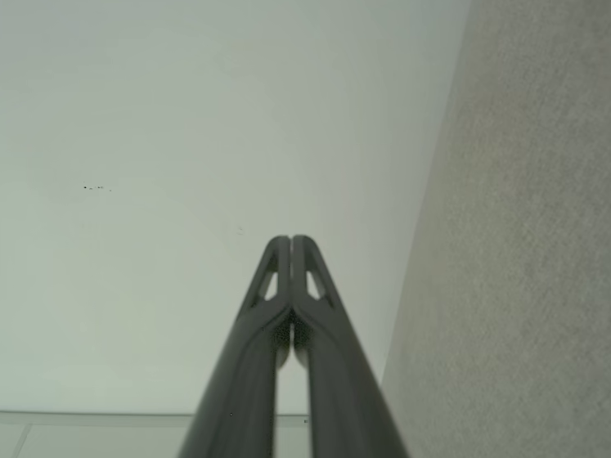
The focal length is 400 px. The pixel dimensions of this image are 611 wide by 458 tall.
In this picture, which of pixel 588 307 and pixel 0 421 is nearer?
pixel 588 307

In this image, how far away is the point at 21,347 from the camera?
742mm

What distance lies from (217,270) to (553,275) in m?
0.563

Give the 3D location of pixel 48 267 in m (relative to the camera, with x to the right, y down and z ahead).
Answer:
(-0.441, 0.067, 0.656)

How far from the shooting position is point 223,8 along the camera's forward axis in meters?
0.496

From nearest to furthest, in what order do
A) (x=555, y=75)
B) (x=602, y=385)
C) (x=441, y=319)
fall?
(x=602, y=385), (x=555, y=75), (x=441, y=319)

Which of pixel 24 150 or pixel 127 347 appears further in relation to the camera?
pixel 127 347

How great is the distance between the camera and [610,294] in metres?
0.165

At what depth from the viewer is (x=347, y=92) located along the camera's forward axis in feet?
1.820

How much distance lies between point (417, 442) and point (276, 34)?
504 millimetres

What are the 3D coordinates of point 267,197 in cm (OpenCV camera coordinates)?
(-6.0, -5.0, 62.1)

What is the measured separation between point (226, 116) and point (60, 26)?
23.9cm

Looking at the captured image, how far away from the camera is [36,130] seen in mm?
544

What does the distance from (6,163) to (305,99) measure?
1.483 feet

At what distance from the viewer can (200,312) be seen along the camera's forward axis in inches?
28.93

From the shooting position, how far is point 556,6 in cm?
19.6

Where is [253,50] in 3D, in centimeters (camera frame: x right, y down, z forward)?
(-6.9, -23.8, 52.1)

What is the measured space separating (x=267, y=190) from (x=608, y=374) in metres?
0.502

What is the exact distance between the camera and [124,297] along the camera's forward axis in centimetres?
70.4

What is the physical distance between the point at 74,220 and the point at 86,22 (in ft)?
0.974

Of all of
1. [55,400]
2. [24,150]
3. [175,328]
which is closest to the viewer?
[24,150]

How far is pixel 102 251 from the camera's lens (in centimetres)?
65.1

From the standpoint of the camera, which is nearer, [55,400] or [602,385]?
[602,385]
